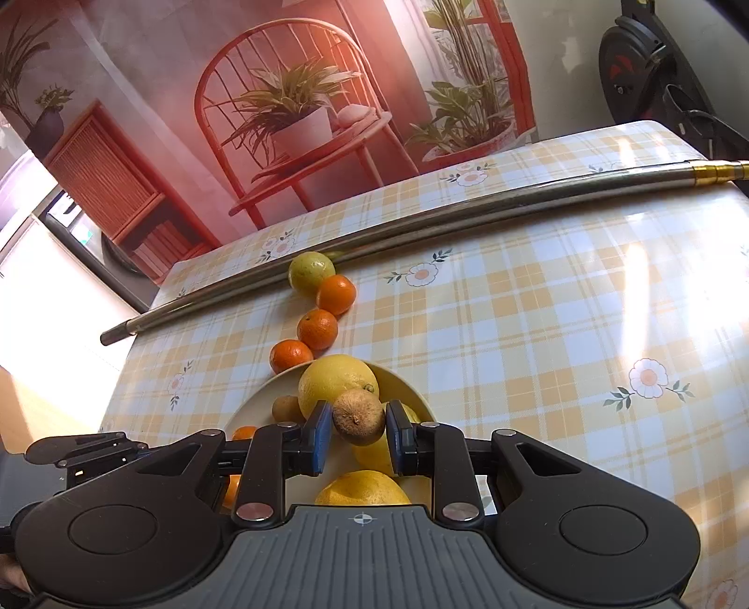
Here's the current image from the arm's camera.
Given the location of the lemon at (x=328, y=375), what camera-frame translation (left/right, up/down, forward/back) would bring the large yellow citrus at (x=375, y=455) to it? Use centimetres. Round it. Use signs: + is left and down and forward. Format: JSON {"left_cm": 3, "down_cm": -5, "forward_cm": 2}
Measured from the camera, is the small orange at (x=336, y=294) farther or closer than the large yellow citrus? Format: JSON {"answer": "farther"}
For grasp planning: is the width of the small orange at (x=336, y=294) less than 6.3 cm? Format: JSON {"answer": true}
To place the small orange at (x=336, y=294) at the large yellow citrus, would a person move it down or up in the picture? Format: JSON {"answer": "down"}
